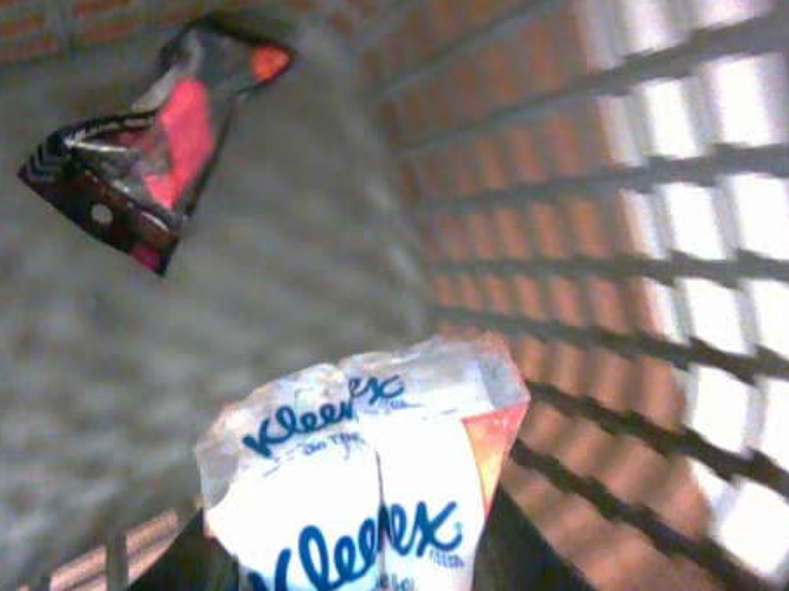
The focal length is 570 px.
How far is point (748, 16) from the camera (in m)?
0.150
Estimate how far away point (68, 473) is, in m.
0.285
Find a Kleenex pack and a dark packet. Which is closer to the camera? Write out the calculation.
Kleenex pack: pixel (350, 461), depth ≈ 6.4 cm
Dark packet: pixel (117, 169), depth ≈ 26.7 cm
Compare the depths: 6.4 < 26.7
Closer: Kleenex pack
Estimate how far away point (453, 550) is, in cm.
6.8
